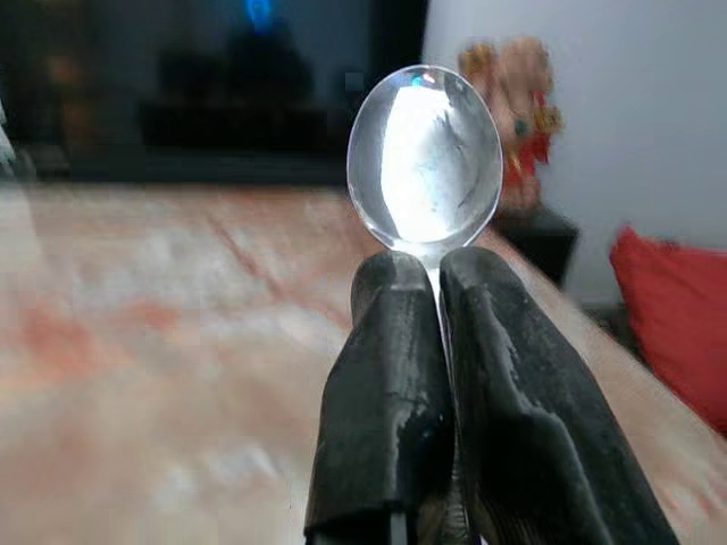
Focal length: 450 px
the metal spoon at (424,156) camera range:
12 centimeters
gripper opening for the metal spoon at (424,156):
4 centimeters
